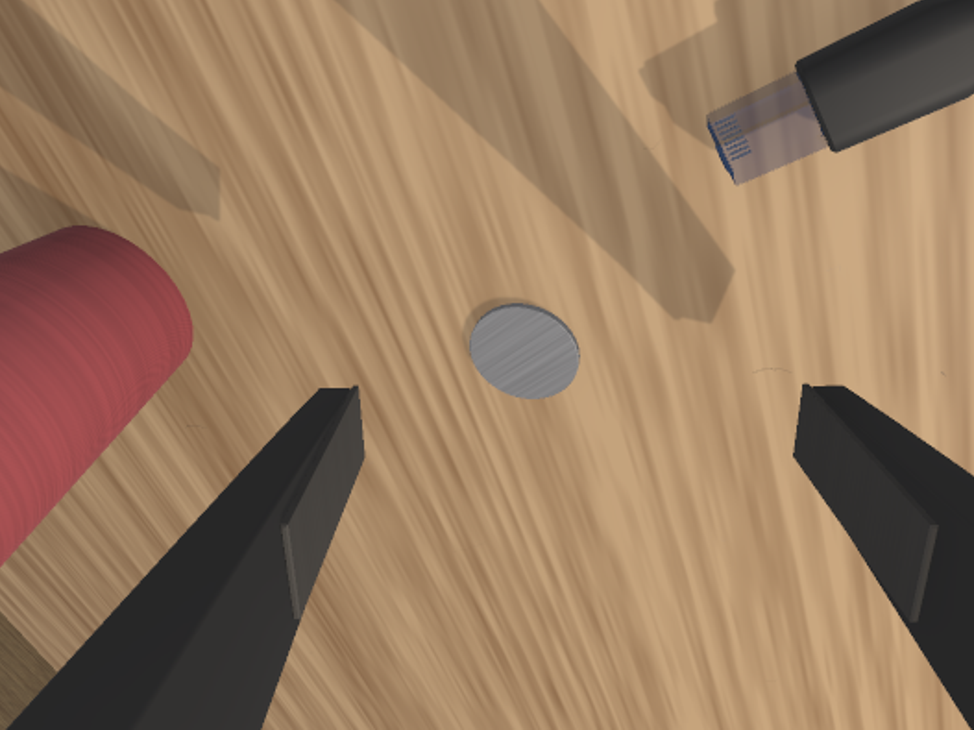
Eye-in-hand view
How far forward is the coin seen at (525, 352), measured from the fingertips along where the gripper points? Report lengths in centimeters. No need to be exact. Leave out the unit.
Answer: 3
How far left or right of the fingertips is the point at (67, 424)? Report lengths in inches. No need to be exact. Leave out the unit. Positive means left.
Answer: +4
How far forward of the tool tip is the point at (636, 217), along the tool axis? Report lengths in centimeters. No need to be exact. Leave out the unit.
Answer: 2
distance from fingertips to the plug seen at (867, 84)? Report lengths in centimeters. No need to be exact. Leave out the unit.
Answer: 7
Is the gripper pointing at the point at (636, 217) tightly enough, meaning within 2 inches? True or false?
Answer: true
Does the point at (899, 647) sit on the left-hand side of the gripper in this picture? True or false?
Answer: false
